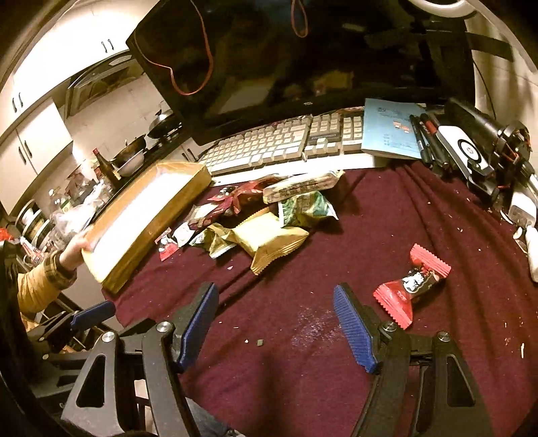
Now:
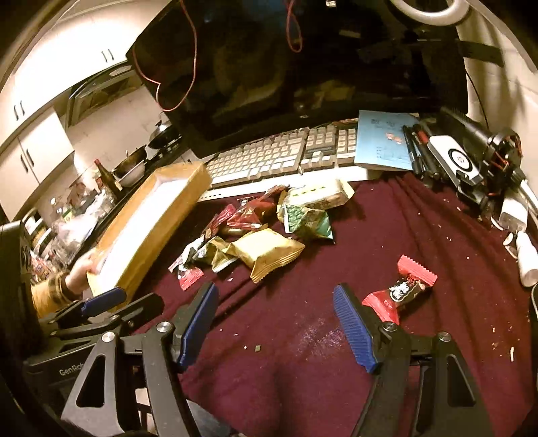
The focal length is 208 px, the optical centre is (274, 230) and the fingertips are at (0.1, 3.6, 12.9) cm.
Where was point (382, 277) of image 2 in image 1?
[394, 266]
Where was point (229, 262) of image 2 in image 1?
[228, 247]
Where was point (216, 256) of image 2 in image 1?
[214, 241]
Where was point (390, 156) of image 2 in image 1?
[398, 144]
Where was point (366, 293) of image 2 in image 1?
[378, 284]
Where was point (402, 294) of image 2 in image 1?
[417, 285]
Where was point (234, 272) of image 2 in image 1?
[233, 259]
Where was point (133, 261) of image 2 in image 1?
[130, 249]
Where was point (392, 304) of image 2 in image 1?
[406, 295]
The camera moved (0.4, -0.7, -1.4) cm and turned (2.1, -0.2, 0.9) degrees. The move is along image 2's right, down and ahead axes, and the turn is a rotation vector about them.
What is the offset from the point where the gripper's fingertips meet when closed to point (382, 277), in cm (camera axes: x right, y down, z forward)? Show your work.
In image 1: (394, 266)
Lens distortion: too large to triangulate
Depth by eye ≈ 16.5 cm
Right of the camera ≈ 9.8 cm
Down from the camera ≈ 4.1 cm
Offset = (right, down, depth) − fingertips = (9.8, 4.1, 16.5) − (0.1, 3.6, 12.9) = (9.7, 0.5, 3.6) cm
Between the fingers? no
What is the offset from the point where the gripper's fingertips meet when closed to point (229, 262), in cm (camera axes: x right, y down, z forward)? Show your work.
In image 1: (228, 247)
Lens distortion: small
Without the rotation = (228, 247) rotated by (-2.1, 0.2, -0.9) degrees = (229, 255)
Shift in y = 255 − 262 = -7 px, too small to triangulate
Depth by eye ≈ 24.7 cm
Right of the camera = (x − centre x) × depth ÷ focal length = (229 − 274) × 24.7 ÷ 208 = -5.3 cm
Down from the camera = (y − centre y) × depth ÷ focal length = (262 − 230) × 24.7 ÷ 208 = 3.8 cm
Offset = (right, down, depth) − fingertips = (-5.3, 3.8, 24.7) − (0.1, 3.6, 12.9) = (-5.4, 0.2, 11.8) cm
Between the fingers? no
